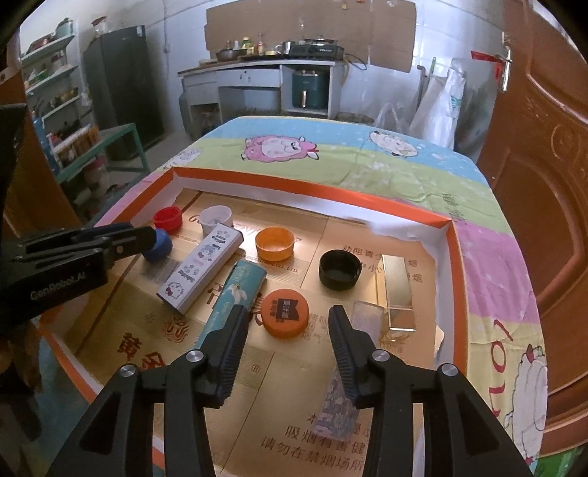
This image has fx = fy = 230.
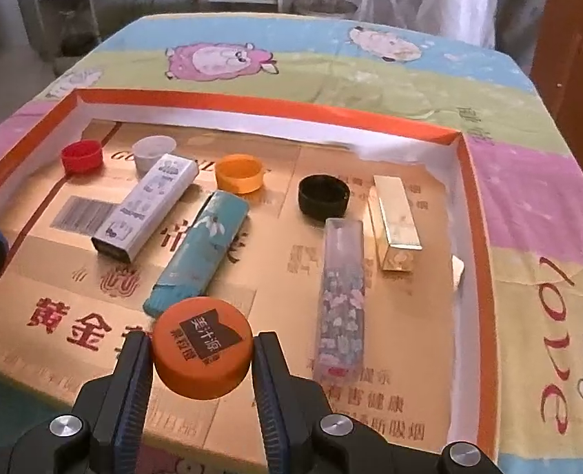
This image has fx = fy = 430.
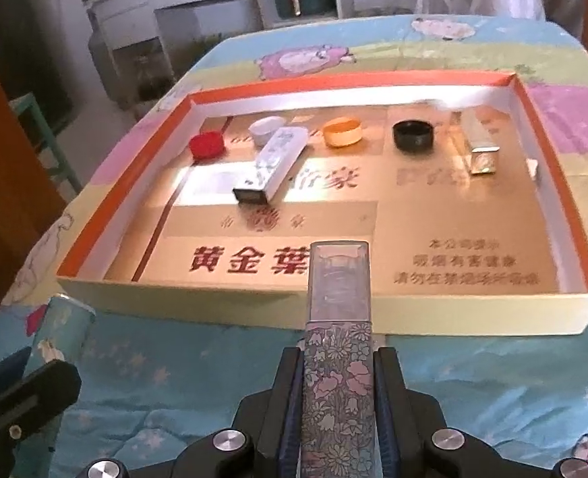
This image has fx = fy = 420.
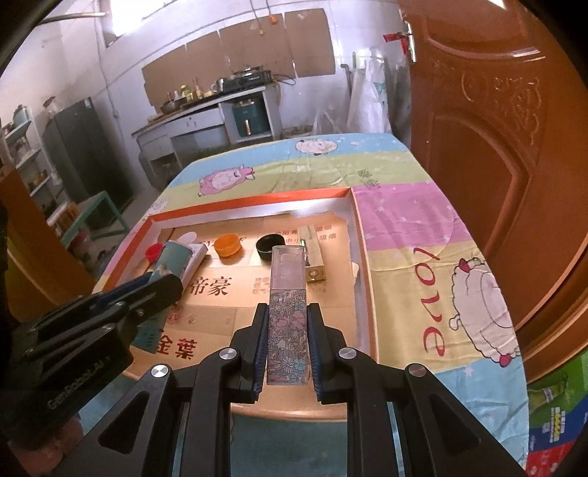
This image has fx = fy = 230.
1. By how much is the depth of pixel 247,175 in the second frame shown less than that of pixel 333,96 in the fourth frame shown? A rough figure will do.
128 centimetres
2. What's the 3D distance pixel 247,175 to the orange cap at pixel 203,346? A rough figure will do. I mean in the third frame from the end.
approx. 17 centimetres
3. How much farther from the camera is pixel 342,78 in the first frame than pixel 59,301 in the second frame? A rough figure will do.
123 centimetres
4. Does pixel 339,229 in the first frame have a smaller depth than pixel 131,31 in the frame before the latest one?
yep
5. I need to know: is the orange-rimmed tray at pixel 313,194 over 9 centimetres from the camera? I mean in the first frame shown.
yep
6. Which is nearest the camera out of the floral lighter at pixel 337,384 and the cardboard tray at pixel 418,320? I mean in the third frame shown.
the floral lighter
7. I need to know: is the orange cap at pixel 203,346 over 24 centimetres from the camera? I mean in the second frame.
nope
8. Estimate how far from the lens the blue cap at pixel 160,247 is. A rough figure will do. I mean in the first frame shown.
approx. 17 centimetres
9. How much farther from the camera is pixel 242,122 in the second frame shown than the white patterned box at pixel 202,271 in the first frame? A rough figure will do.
14 centimetres
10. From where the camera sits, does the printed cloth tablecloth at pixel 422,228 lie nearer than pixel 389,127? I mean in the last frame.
yep
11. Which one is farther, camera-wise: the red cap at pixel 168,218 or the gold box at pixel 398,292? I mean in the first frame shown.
the red cap
